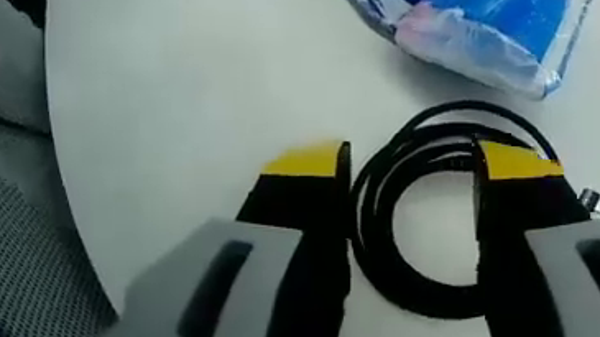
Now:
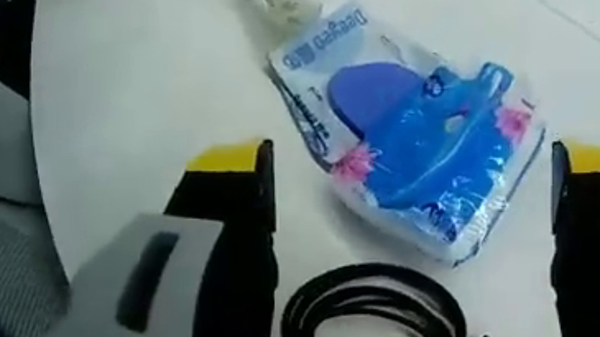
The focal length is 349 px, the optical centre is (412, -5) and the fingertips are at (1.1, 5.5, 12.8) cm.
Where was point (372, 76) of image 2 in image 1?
out of view
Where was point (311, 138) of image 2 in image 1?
[367, 7]
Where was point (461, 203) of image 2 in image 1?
[530, 44]
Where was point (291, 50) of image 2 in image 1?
out of view
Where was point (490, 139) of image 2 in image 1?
out of view
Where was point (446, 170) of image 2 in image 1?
[508, 13]
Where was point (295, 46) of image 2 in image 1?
out of view
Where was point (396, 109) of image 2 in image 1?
out of view
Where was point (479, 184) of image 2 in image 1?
[543, 28]
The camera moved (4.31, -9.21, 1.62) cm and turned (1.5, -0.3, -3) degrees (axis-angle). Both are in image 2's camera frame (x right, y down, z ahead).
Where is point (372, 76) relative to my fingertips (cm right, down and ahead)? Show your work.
Match in image 1: out of view, so can't triangulate
Depth by eye ≈ 28.2 cm
Right of the camera ≈ -3.3 cm
Down from the camera ≈ 6.7 cm
Offset = (right, down, depth) - fingertips = (-3.3, 6.7, 28.2) - (1.1, 5.5, 12.8) = (-4.4, 1.2, 15.4) cm
Between the fingers? no
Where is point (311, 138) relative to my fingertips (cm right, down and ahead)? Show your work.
Match in image 1: (367, 7)
Lens distortion: too large to triangulate
Depth by eye ≈ 23.6 cm
Right of the camera ≈ -7.5 cm
Down from the camera ≈ 10.7 cm
Offset = (right, down, depth) - fingertips = (-7.5, 10.7, 23.6) - (1.1, 5.5, 12.8) = (-8.6, 5.2, 10.8) cm
Between the fingers? no
